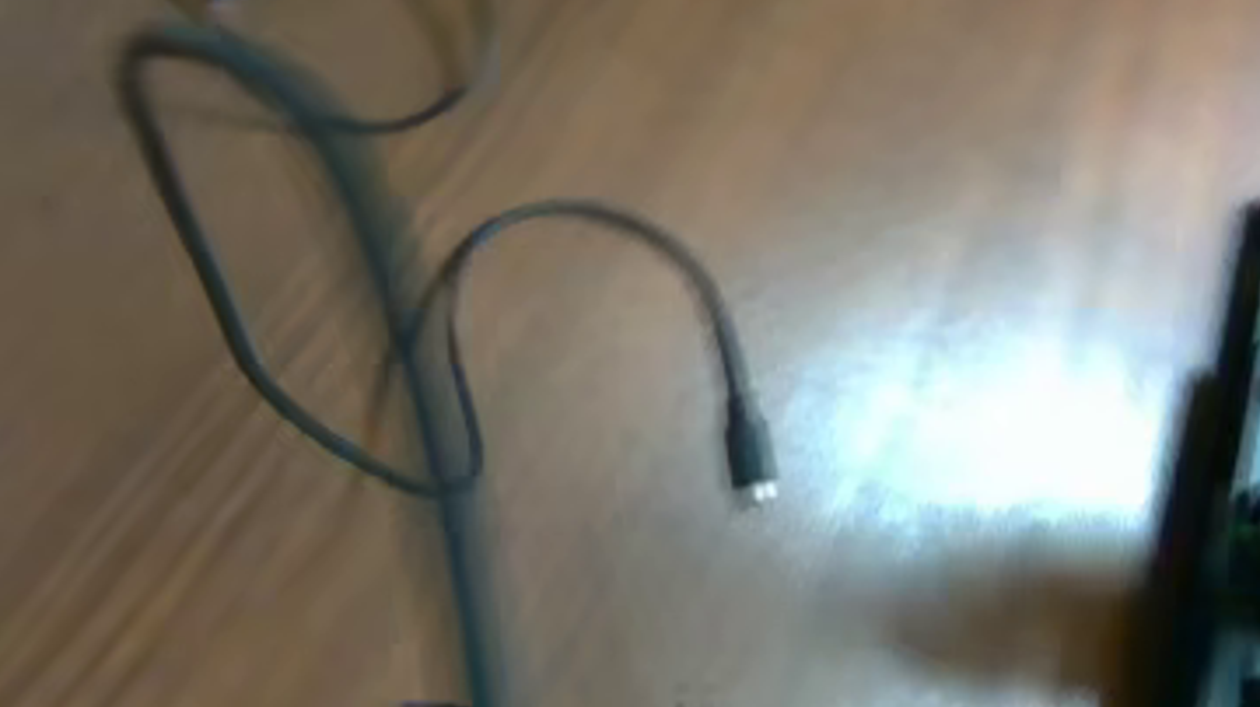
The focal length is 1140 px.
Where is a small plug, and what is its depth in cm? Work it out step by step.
Position in the image: (747, 446)
Opposite edges: (741, 396), (757, 506)
Apparent span = √((757 − 741)² + (506 − 396)²) = 111 px
Actual span ≈ 4.2 cm
Depth = focal length × actual span ÷ apparent span = 1140 × 4.2 ÷ 111 = 43.1 cm
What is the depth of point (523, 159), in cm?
43.4
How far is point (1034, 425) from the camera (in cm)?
45.9
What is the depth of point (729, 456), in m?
0.413
